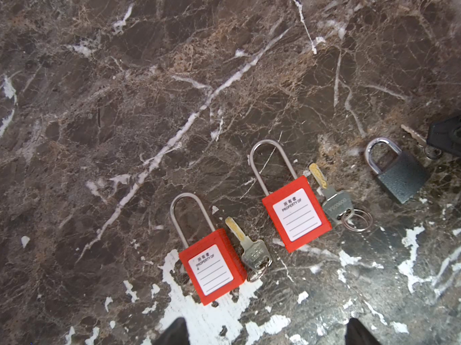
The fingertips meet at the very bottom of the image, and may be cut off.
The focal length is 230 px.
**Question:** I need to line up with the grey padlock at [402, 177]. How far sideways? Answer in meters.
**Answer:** That's 0.110 m to the right.

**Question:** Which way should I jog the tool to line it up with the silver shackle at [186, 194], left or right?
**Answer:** From what I can see, left.

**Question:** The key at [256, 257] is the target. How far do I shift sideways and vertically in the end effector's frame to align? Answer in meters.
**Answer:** The gripper should go 0.005 m to the left and 0.040 m down.

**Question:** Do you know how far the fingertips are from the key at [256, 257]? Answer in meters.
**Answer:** That's about 0.101 m.

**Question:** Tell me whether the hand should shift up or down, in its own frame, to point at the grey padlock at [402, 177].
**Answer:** It's up in the gripper's frame.

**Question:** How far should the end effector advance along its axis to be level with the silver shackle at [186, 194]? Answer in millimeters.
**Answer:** 115 mm more.

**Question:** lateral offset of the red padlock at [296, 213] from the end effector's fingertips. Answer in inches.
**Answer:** That's 1.1 in to the right.

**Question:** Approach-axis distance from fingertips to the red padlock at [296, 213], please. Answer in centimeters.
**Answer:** 9.2 cm more.

